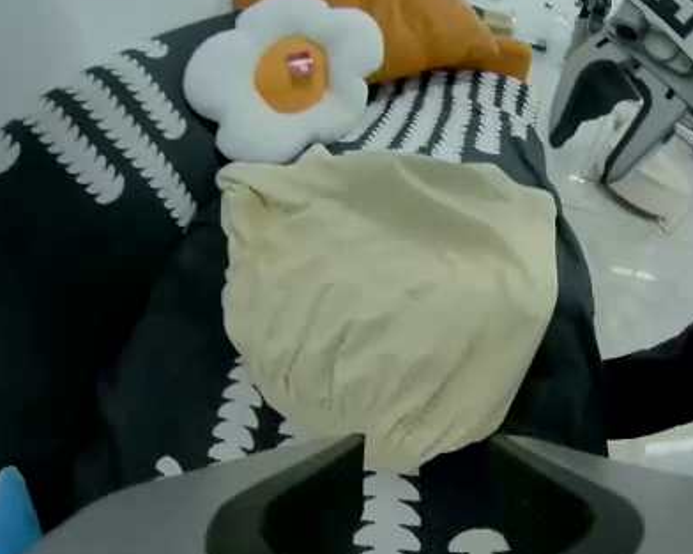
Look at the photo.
> Work out whether the shorts at [382, 301] or the surface at [372, 501] is the more distant one.
The shorts at [382, 301] sits farther back.
> Is it the case that the surface at [488, 308] is closer to the camera than the surface at [366, 386]? True or false?
False.
> Which is further off, the surface at [419, 340] or the surface at [460, 126]?
Probably the surface at [460, 126].
> How far into the scene is the surface at [273, 200], counting from the camera? Roughly is fine.
Somewhere near 32 cm.
> Please report the distance between the lens and the surface at [260, 215]. Roughly is fine.
Somewhere near 32 cm.
> How far is it from the surface at [366, 386] over to the shorts at [382, 301]? Roughly is fine.
~7 cm
